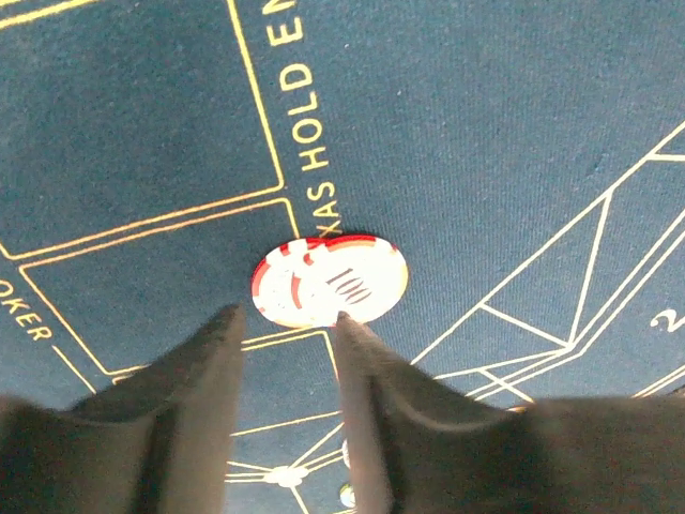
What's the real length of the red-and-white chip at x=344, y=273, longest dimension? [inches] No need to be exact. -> 2 in
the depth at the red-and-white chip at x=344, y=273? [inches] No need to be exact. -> 6 in
